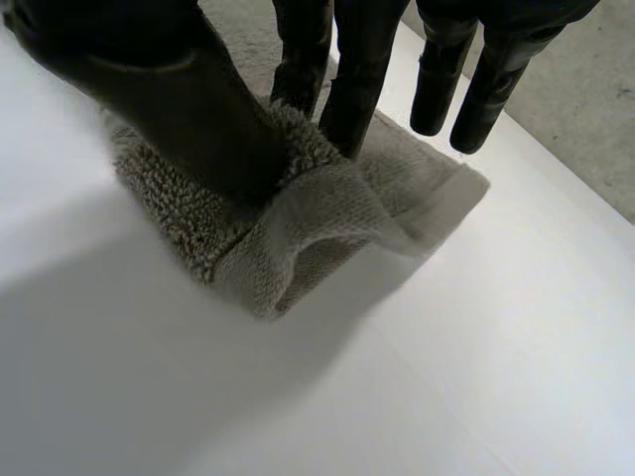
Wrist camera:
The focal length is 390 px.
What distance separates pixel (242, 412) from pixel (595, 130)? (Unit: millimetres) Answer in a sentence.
It's about 583 mm.
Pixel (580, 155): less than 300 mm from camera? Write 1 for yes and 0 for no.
0
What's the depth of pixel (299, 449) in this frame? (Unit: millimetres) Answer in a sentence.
That's 198 mm.
